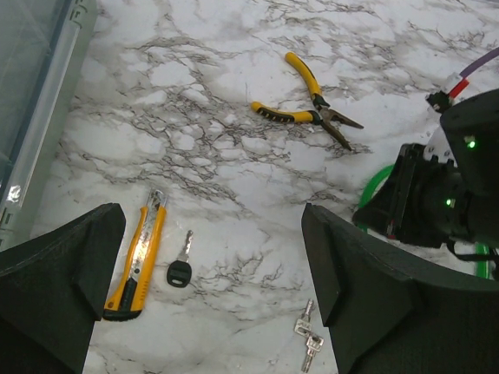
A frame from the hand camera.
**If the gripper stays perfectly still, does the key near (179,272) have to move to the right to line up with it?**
yes

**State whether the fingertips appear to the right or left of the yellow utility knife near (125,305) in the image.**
right

